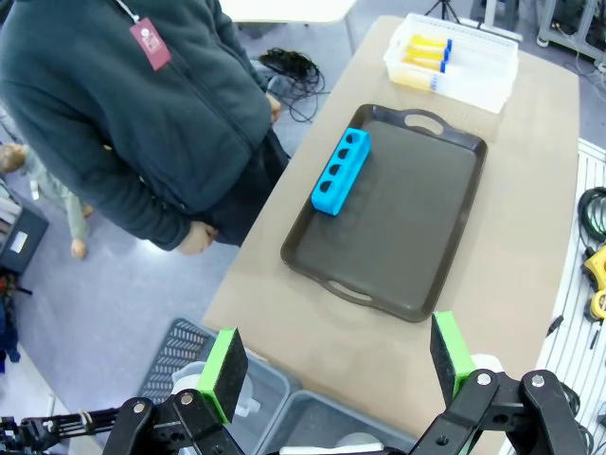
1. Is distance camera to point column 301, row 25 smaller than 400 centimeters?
yes
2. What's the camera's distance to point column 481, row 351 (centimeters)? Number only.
50.6
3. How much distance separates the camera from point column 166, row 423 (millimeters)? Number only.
87
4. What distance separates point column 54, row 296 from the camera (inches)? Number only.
74.8
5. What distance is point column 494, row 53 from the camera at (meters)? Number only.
0.685
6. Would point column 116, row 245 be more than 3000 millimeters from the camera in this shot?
no
